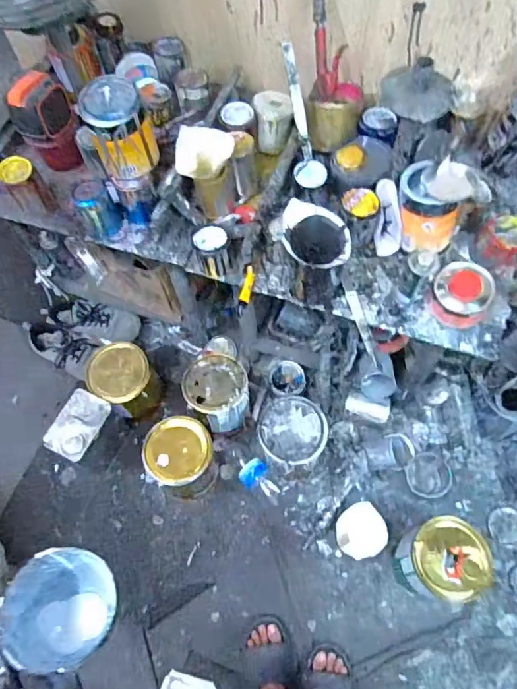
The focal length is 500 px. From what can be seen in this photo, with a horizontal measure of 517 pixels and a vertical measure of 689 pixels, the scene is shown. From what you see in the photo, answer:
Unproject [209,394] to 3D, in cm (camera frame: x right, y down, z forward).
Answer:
(-12.0, 12.2, 121.9)

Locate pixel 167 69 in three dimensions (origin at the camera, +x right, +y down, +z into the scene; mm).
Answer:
(-201, -608, 1104)

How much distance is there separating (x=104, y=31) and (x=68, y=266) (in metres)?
0.582

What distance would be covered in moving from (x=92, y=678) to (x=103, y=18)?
1471 mm

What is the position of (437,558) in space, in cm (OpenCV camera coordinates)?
(36.8, 44.0, 102.8)

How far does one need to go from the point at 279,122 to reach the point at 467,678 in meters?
1.264

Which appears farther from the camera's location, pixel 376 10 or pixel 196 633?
pixel 196 633

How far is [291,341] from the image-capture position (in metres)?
1.284

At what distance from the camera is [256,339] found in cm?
134.2

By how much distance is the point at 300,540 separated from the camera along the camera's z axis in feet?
4.058

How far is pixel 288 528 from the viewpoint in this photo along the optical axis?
124.9 centimetres

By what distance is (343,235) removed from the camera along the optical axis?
2.705ft

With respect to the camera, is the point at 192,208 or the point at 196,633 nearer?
the point at 192,208

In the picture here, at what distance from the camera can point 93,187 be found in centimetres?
93.6

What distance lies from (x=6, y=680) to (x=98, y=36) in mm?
1190

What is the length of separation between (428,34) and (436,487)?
0.982m

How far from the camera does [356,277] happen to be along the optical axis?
947mm

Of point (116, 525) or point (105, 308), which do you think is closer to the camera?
point (116, 525)

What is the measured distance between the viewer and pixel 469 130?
103.5cm

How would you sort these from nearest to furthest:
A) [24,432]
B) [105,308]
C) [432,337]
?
1. [432,337]
2. [105,308]
3. [24,432]

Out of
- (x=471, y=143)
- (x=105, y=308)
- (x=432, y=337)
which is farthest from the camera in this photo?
(x=105, y=308)

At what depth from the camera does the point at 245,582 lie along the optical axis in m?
1.218

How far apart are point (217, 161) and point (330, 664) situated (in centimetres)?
108.8
